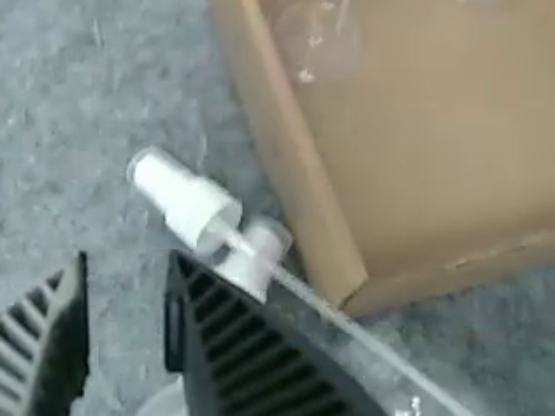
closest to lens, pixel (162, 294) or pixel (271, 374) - pixel (271, 374)
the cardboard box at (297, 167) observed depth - 26.4 centimetres
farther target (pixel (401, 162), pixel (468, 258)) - pixel (401, 162)
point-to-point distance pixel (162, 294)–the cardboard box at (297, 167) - 6.6 centimetres
